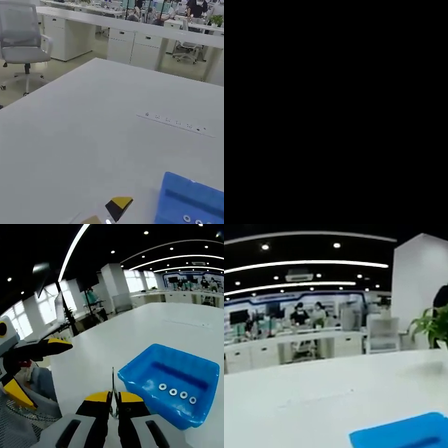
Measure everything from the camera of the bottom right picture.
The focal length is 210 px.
Operator: Please estimate how far the spot at (446, 312) lies from the spot at (260, 308). (in feet) Answer in a sentence.
Robot: The spot at (260, 308) lies at a distance from the spot at (446, 312) of about 18.1 feet.
Operator: What depth would a depth sensor at the camera report for the spot at (282, 257)? (in feet) Answer in a sentence.
Robot: In camera coordinates, the spot at (282, 257) has a depth of 15.5 feet.
Operator: Compute the depth of the spot at (308, 273) in camera coordinates. (in feet) Tell me briefly.
Robot: The spot at (308, 273) is at a depth of 17.9 feet.
Operator: Camera distance of the spot at (260, 308)? (in feet) Answer in a sentence.
Robot: By my estimate, the spot at (260, 308) is 18.1 feet from the camera.
Operator: Does the spot at (330, 348) fall at a range of less than 20 feet from the camera?
Robot: yes
Operator: please estimate depth for the spot at (446, 312)
(in feet) Answer in a sentence.
Robot: The distance between the lens and the spot at (446, 312) is 2.3 feet.
Operator: Tell me which of the spot at (286, 385) and the spot at (285, 322) is more distant from the lens. Answer in a sentence.
Robot: Between the spot at (286, 385) and the spot at (285, 322), the one lying at greater depth is the spot at (285, 322).
Operator: Next, the distance between the spot at (308, 273) and the spot at (285, 322). (in feet) Answer in a sentence.
Robot: Taking depth into account, the spot at (308, 273) and the spot at (285, 322) are 4.6 feet apart.
